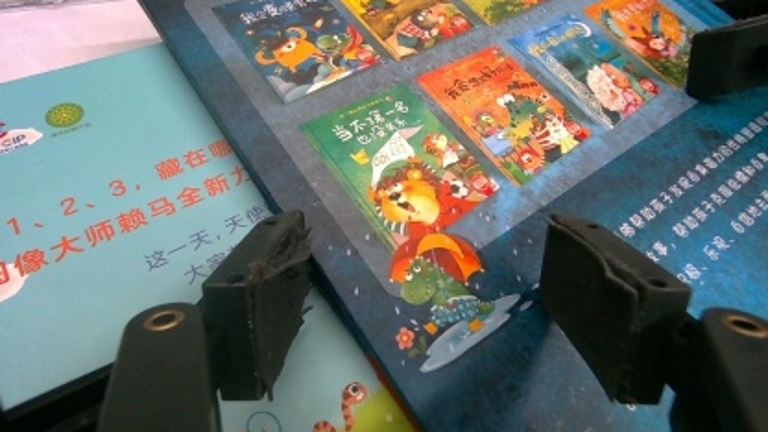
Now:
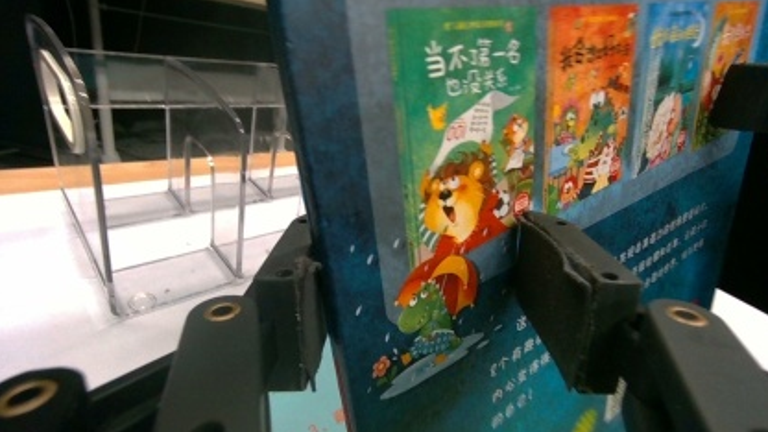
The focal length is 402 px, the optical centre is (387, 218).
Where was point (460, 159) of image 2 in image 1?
moved
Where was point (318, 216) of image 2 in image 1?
moved
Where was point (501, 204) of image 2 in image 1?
moved
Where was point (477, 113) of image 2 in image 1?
moved
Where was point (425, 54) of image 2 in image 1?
moved
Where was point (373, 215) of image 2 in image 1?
moved
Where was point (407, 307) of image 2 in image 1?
moved
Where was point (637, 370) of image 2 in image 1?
on the gripper
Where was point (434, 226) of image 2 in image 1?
moved
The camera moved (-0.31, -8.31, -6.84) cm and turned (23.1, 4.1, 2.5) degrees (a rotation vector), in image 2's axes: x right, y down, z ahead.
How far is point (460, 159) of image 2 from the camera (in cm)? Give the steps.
Same point in image 1: it moved, so can't triangulate
Depth ≈ 8.8 cm
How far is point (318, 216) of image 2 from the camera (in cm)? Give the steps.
Same point in image 1: it moved, so can't triangulate
Depth ≈ 7.4 cm
